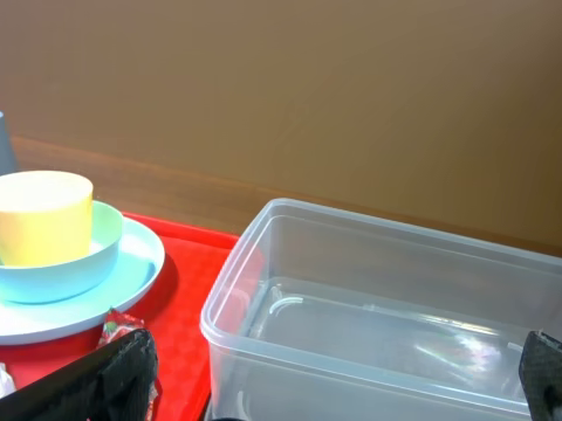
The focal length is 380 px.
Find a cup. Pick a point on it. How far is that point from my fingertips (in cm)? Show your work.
Where the fingertips would meet: at (337, 348), depth ≈ 9.5 cm
Cup: at (33, 204), depth ≈ 29.0 cm
Ahead = object depth - fingertip depth = 29.0 - 9.5 = 19.5 cm
Right of the fingertips ≈ -23.5 cm
Down from the fingertips ≈ -3.9 cm
Distance = √(ahead² + right² + down²) = √(19.5² + (-23.5)² + (-3.9)²) = 30.8 cm
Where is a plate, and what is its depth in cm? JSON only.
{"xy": [12, 323], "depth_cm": 28.7}
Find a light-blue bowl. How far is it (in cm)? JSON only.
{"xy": [41, 284], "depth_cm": 30.2}
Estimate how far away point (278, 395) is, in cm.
21.1
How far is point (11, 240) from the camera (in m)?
0.287
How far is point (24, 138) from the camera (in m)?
0.612
